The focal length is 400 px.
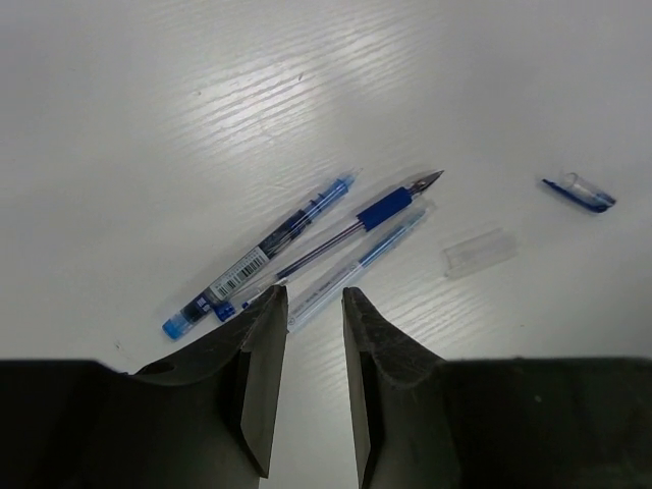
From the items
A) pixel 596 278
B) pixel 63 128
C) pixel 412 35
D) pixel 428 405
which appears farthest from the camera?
pixel 596 278

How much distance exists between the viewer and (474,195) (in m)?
0.220

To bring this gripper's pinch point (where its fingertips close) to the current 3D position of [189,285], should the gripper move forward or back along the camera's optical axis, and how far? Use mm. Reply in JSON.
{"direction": "forward", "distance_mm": 37}

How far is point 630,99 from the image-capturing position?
243 millimetres

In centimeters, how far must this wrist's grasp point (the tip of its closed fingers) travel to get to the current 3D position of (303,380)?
7.0

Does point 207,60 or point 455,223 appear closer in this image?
point 207,60

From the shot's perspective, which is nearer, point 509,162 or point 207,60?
point 207,60

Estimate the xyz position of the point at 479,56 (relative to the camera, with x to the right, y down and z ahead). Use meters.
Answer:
(0.084, -0.108, 0.220)

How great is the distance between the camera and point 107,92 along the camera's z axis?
0.178 metres

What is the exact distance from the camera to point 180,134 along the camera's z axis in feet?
0.609

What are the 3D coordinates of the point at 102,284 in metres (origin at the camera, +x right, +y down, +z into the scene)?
(-0.102, 0.016, 0.179)

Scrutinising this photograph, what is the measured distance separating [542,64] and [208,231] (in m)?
0.211

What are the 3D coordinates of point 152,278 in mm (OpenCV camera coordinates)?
(-81, 13, 183)

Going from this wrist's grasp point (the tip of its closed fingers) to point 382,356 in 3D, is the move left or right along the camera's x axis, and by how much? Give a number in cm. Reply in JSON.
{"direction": "right", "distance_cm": 1.7}

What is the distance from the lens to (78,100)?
176 mm

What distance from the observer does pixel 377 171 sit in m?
0.207

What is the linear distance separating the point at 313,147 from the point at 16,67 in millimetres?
133

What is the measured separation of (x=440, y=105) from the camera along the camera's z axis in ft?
0.705

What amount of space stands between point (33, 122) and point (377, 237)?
16.6 centimetres

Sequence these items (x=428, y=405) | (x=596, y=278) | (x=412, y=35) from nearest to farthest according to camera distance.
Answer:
(x=428, y=405), (x=412, y=35), (x=596, y=278)

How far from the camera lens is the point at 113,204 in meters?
0.179

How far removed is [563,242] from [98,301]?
25.1 centimetres

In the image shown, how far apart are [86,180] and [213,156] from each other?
0.057m

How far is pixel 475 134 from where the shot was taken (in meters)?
0.220

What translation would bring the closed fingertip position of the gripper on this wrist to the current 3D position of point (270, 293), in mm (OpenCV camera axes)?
(-13, -2, -17)

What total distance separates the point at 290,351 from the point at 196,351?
117 millimetres

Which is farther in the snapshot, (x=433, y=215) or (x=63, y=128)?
(x=433, y=215)
